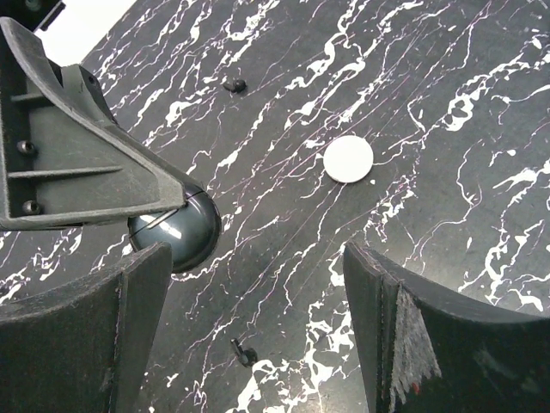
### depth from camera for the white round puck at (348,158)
Somewhere near 34.1 cm.

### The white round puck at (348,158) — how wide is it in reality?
Probably around 5.0 cm.

